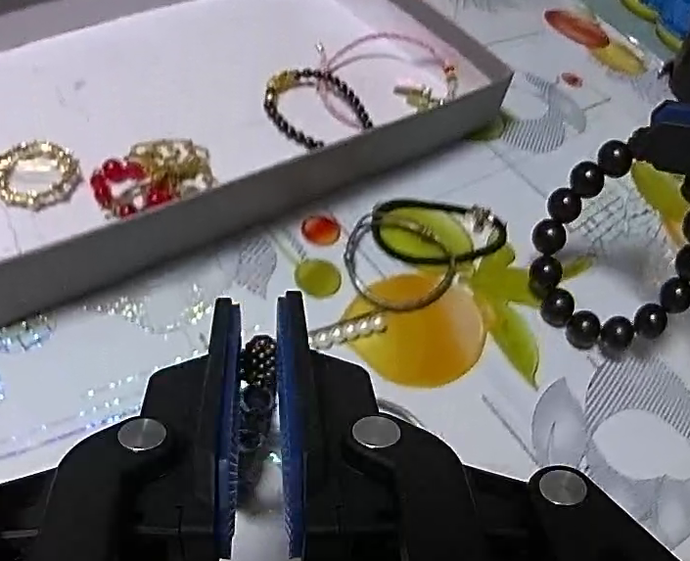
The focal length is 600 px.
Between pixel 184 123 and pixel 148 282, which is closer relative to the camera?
pixel 148 282

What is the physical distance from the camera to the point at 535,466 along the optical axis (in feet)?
0.681

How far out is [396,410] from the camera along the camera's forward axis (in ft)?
0.696

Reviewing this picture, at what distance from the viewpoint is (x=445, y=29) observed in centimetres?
32.5

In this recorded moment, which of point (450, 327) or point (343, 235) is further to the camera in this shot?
point (343, 235)

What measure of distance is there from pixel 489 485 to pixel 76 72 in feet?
0.980

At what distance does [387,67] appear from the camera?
34.2 centimetres

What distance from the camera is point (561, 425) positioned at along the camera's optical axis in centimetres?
22.0

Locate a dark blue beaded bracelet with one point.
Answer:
(257,385)

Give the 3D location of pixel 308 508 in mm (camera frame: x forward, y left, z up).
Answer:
(77, 4, -31)

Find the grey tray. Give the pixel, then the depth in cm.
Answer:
(223, 209), 22.3 cm

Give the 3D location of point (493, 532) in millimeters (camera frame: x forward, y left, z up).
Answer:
(76, -21, -35)

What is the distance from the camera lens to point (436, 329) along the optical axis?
0.238 metres

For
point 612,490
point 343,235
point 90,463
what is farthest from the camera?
point 343,235

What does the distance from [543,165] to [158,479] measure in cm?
28.9

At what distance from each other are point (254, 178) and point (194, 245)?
3.7cm

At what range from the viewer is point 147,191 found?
0.800 ft

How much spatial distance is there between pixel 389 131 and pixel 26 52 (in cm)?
21.2

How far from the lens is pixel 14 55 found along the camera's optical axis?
11.31 inches

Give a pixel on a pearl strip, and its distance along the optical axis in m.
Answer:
(355, 331), 0.229 m
